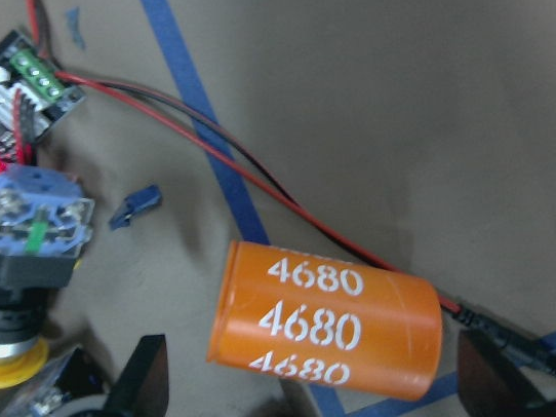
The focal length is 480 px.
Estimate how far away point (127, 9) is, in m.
0.191
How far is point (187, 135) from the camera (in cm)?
19.3
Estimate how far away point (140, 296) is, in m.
0.208
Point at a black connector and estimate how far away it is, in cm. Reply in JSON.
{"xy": [520, 349], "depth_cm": 20.7}
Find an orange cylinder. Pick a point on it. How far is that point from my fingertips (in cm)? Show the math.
Where the fingertips would meet: at (308, 343), depth ≈ 16.0 cm
Orange cylinder: at (302, 316), depth ≈ 16.3 cm
Forward = object depth - fingertip depth = 16.3 - 16.0 = 0.3 cm
Right of the fingertips ≈ -0.2 cm
Down from the fingertips ≈ -0.8 cm
Distance = sqrt(forward^2 + right^2 + down^2) = sqrt(0.3^2 + (-0.2)^2 + (-0.8)^2) = 0.9 cm
